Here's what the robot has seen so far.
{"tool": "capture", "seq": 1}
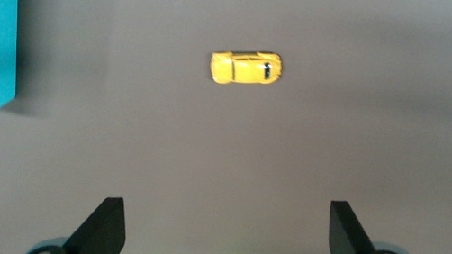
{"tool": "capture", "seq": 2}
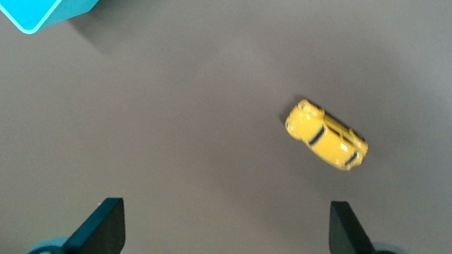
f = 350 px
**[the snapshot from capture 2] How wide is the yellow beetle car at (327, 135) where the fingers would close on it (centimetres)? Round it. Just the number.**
5

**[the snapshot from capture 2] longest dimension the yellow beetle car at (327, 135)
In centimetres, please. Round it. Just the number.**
11

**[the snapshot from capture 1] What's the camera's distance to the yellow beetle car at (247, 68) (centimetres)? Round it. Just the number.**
53

